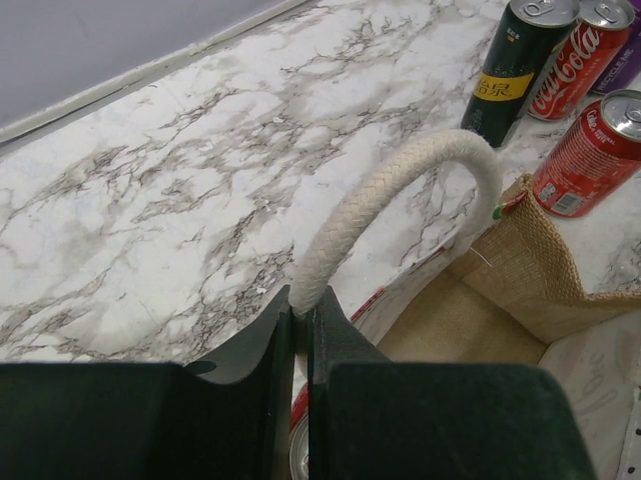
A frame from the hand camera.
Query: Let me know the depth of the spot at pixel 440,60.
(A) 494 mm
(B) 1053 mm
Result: A
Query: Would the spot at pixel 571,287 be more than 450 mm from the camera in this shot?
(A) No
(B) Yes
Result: A
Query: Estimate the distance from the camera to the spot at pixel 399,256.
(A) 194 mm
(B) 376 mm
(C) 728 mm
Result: B
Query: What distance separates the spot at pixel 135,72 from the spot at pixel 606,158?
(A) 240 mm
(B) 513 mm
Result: B
